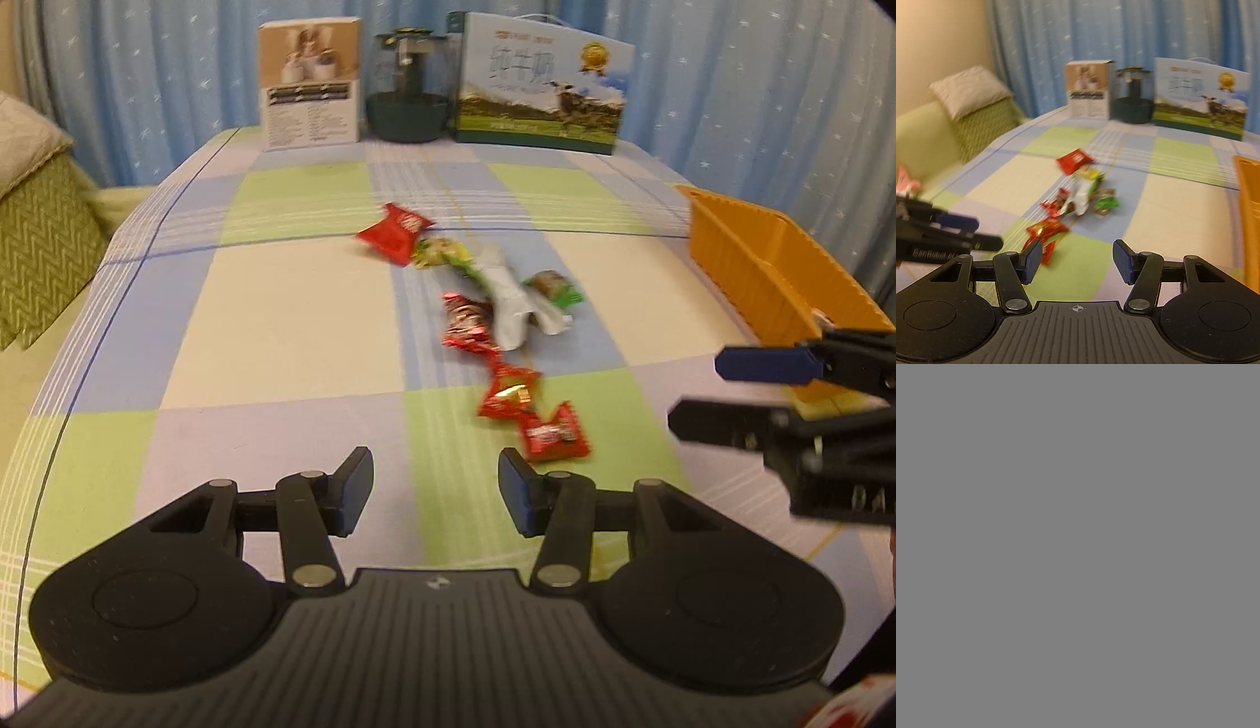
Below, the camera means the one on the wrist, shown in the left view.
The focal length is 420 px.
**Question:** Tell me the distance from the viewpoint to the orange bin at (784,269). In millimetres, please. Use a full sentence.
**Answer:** The orange bin at (784,269) appears at a camera distance of 383mm.

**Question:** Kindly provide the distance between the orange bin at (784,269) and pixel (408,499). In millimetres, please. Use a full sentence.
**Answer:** distance from the orange bin at (784,269) to pixel (408,499) is roughly 518mm

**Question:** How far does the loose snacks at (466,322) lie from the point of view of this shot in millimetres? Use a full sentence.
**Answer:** From where the picture was taken, the loose snacks at (466,322) is about 250mm away.

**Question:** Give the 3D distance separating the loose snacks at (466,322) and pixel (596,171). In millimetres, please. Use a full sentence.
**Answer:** A string stretched from the loose snacks at (466,322) to pixel (596,171) would measure 420mm.

